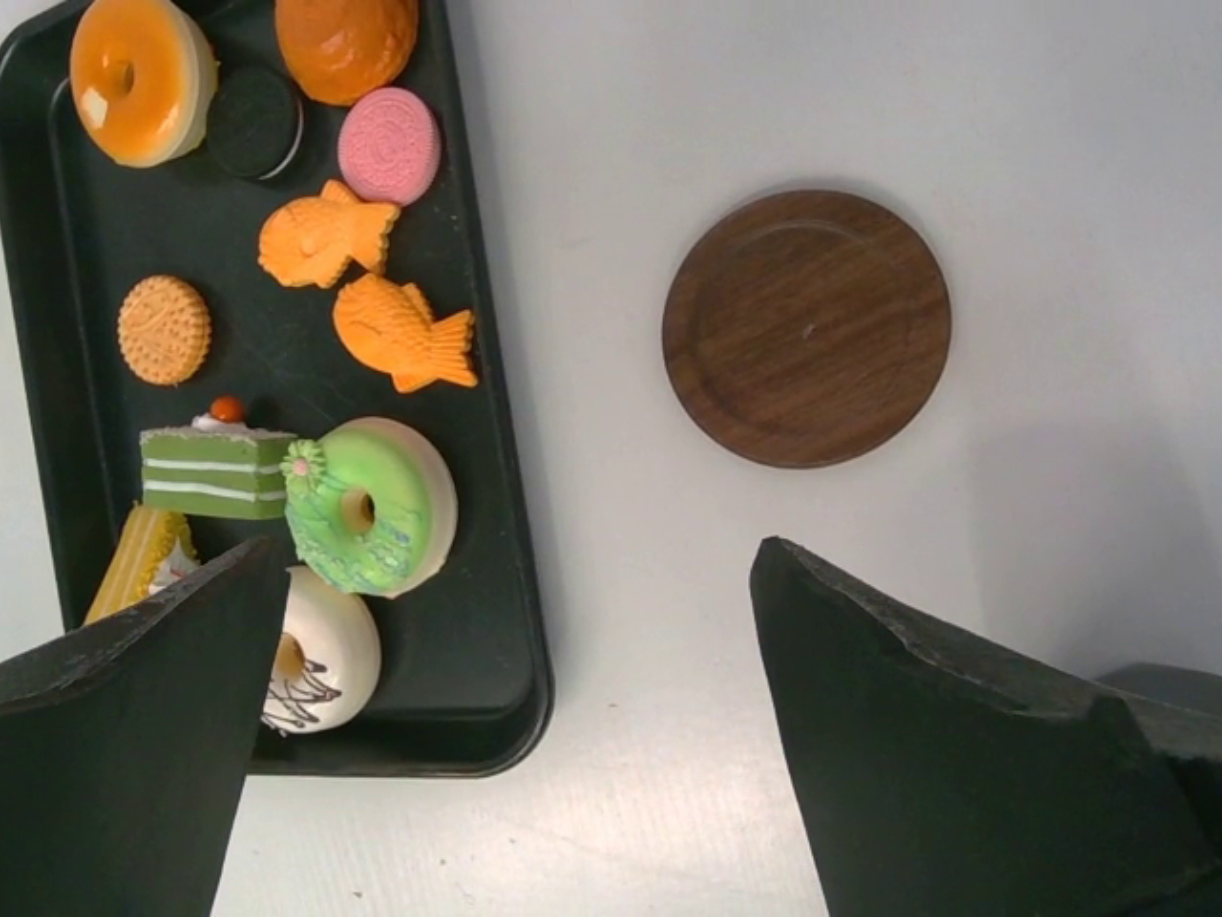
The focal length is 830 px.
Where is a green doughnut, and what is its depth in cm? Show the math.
Position in the image: (371, 511)
Edges: (345, 425), (398, 592)
Apparent size = √((398 - 345)² + (592 - 425)²) = 175 px
Actual size ≈ 6.6 cm
Distance from the camera = focal length · actual size / apparent size = 830 · 6.6 / 175 = 31.3 cm
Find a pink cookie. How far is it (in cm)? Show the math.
Position in the image: (388, 151)
Edges: (382, 201), (397, 89)
Apparent size = √((397 - 382)² + (201 - 89)²) = 113 px
Actual size ≈ 4.2 cm
Distance from the camera = focal length · actual size / apparent size = 830 · 4.2 / 113 = 30.8 cm
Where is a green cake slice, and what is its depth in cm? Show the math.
Position in the image: (209, 476)
Edges: (210, 514), (217, 425)
Apparent size = √((217 - 210)² + (514 - 425)²) = 89 px
Actual size ≈ 3.7 cm
Distance from the camera = focal length · actual size / apparent size = 830 · 3.7 / 89 = 34.5 cm
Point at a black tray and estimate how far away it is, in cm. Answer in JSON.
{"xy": [107, 224], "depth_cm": 38.7}
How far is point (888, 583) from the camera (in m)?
0.267
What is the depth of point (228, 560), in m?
0.126
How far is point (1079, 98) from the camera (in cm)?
23.7
